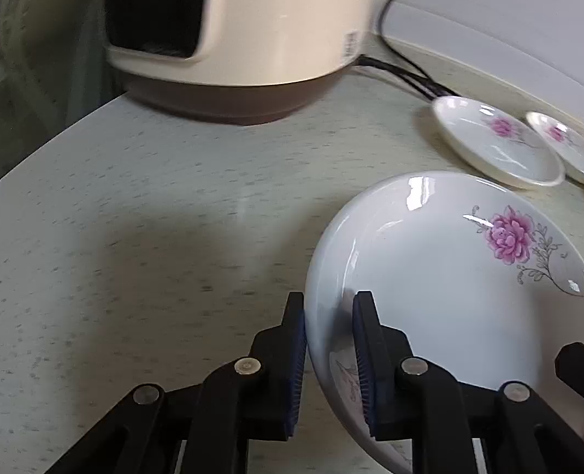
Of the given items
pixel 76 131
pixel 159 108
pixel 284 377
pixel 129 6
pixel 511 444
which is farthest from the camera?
pixel 159 108

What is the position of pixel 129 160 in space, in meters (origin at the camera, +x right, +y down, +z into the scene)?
(-0.114, -0.050, 0.210)

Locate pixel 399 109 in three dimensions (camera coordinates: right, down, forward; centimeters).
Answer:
(10.8, -13.1, 31.4)

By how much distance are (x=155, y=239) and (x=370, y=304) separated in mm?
120

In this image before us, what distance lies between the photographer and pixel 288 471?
0.11 meters

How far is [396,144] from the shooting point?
265 millimetres

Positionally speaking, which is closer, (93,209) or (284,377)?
(284,377)

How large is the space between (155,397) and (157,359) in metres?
0.07

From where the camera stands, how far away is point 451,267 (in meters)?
0.15

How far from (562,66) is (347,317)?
467 millimetres

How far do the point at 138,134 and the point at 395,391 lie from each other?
9.56 inches

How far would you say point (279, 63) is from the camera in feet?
0.65

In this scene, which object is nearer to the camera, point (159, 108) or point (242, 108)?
point (242, 108)

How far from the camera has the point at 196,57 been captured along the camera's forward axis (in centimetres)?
17.6

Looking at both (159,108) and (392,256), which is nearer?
(392,256)

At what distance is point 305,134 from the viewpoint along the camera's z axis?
255 mm

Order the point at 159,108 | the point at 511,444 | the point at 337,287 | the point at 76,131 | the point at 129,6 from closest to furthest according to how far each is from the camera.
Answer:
the point at 511,444 → the point at 337,287 → the point at 129,6 → the point at 76,131 → the point at 159,108

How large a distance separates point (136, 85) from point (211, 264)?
15.8 cm

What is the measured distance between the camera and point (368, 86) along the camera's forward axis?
34.5 cm

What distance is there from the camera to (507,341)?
5.11 inches

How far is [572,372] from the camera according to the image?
0.306ft

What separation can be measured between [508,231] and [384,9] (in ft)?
1.22

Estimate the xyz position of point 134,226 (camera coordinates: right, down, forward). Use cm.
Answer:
(-8.9, -0.4, 17.5)
